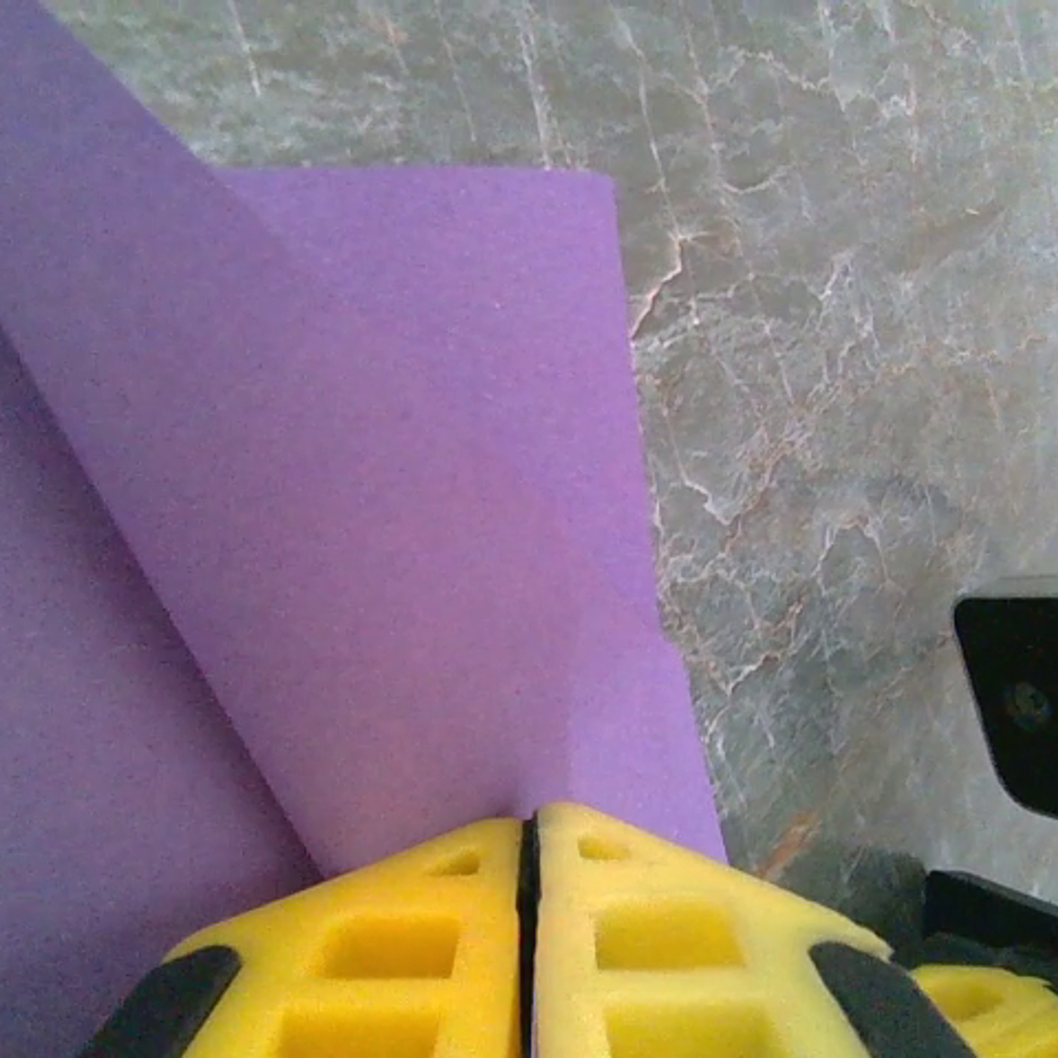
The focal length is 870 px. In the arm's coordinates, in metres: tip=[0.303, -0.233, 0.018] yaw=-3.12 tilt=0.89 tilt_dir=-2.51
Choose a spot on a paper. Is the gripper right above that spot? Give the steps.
Paper: pixel (338, 395)
Spot straight below the gripper: (490, 837)
Offset right in the image: about -0.023 m
Offset up in the image: about 0.048 m
Image right, in the arm's axes = (cos(yaw), sin(yaw)) = (cos(-3.12), sin(-3.12)) = (-1.000, -0.022)
Image up, in the arm's axes = (-sin(yaw), cos(yaw)) = (0.022, -1.000)
Move = offset right * image right + offset up * image up = -0.023 * (-1.000, -0.022) + 0.048 * (0.022, -1.000) = (0.024, -0.047) m
New position = tip + move = (0.303, -0.233) + (0.024, -0.047) = (0.327, -0.280) m
Distance to move = sqrt(0.024^2 + (-0.047)^2) = 0.053 m
Lined up (within 0.02 m)? 0.053 >= 0.02, so no
